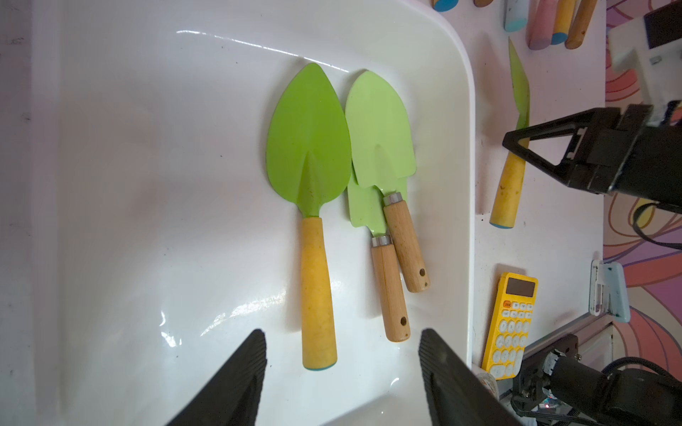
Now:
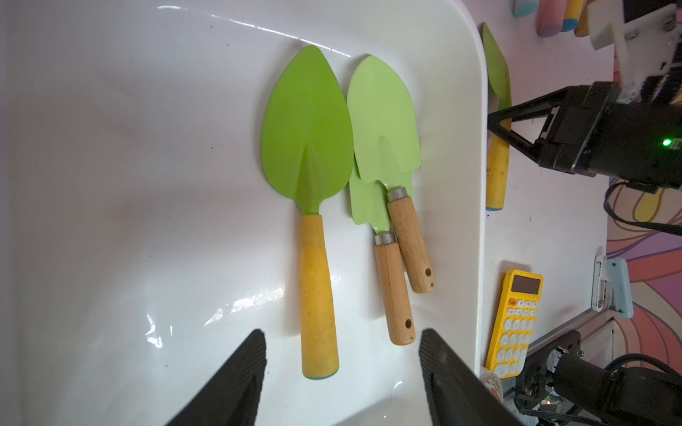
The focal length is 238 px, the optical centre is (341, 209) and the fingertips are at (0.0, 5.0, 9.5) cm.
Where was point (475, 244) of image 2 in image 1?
[465, 246]
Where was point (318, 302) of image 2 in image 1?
[317, 298]
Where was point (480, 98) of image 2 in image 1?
[468, 110]
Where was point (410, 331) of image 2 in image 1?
[405, 328]
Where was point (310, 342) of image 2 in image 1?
[310, 335]
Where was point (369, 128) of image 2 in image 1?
[366, 137]
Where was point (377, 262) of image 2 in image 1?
[374, 262]
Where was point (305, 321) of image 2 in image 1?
[305, 316]
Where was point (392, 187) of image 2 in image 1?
[388, 192]
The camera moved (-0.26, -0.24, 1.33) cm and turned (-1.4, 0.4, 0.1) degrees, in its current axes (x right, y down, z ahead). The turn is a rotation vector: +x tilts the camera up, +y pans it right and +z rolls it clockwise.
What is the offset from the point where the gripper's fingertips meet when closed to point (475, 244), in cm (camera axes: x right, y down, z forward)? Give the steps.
Match in image 1: (465, 246)
Lens distortion: small, but non-square pixels can throw off triangulation
Estimated depth ≈ 18.4 cm
Right of the camera ≈ 10.4 cm
Down from the camera ≈ 2.5 cm
Offset = (right, down, depth) - fingertips = (10.4, 2.5, 18.4) - (0.0, 5.0, 9.5) = (10.4, -2.5, 8.9) cm
Between the fingers? no
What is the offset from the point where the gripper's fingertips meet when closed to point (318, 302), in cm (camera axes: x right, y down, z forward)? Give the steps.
Match in image 1: (317, 298)
Lens distortion: small
Without the rotation = (317, 298) rotated by (1.4, -0.4, -0.1) degrees = (316, 292)
Disparity in y = 292 - 302 = -10 px
Pixels from centre = 292 - 209 = 83 px
Depth = (focal length × move down - pixels from centre × move ahead) / disparity = (238 × (-0.24) - 83 × 1.33) / (-10) = (-57.12 - 110.39) / (-10) = -167.51 / (-10) = 16.8 cm
Right of the camera ≈ -1.7 cm
Down from the camera ≈ 6.1 cm
Offset = (right, down, depth) - fingertips = (-1.7, 6.1, 16.8) - (0.0, 5.0, 9.5) = (-1.7, 1.1, 7.3) cm
Between the fingers? no
